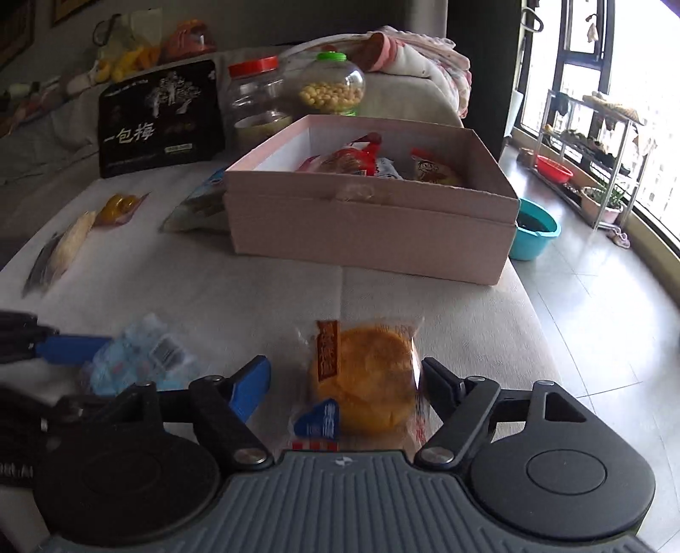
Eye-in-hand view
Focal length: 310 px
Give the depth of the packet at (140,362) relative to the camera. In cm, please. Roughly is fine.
Somewhere near 15 cm.
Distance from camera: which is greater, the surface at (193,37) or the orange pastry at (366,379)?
It would be the surface at (193,37).
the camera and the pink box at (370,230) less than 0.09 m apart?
No.
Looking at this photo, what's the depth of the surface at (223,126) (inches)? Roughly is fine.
17 in, roughly.
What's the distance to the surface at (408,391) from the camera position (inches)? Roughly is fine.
The depth is 5 in.
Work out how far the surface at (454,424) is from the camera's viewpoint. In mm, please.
67 mm or so.
